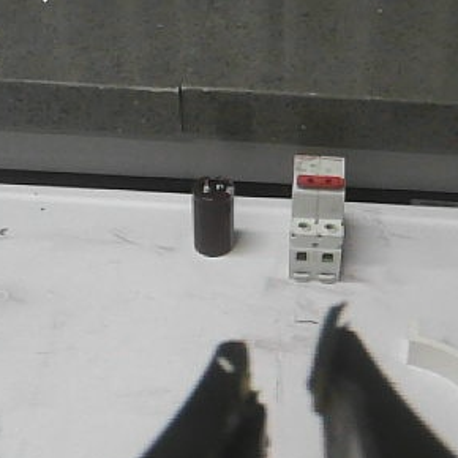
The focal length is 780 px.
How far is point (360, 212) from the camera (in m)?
0.604
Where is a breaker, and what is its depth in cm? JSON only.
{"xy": [315, 236], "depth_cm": 51.2}
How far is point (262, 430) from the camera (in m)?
0.120
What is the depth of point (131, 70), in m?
0.584
